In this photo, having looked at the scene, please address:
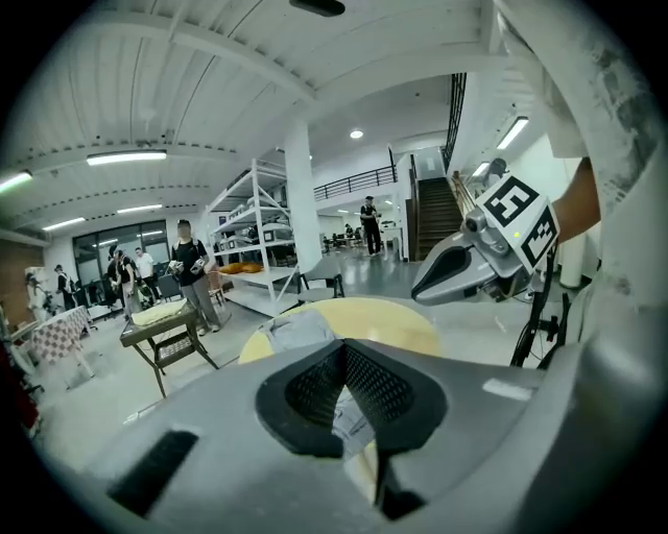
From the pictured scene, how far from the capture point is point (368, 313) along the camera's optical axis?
596 millimetres

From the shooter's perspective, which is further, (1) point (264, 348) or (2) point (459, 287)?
(1) point (264, 348)

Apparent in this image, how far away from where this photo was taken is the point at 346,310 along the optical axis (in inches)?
25.48

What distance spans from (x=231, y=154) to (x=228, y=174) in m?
0.92

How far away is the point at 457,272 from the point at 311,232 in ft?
6.06

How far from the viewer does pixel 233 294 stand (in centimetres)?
270.9

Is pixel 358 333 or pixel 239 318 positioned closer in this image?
pixel 358 333

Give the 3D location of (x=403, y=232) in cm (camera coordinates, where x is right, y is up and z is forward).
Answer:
(136.1, 61.2, 320.0)

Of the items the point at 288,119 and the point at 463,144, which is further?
the point at 463,144

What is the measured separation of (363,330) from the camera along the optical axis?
50.0cm

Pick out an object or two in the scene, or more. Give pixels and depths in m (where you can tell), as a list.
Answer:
- small wooden table [168,335]
- pants [296,332]: 0.416 m

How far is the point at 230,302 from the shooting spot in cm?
270.9

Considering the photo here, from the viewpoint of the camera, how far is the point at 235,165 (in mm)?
2613

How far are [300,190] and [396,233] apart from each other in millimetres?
2375

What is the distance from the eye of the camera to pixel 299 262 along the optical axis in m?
1.96

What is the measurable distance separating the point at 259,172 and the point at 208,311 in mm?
1904

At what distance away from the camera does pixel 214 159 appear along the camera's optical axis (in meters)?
2.00

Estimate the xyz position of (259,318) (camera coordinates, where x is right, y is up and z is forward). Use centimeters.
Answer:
(-118.3, -85.6, 206.3)
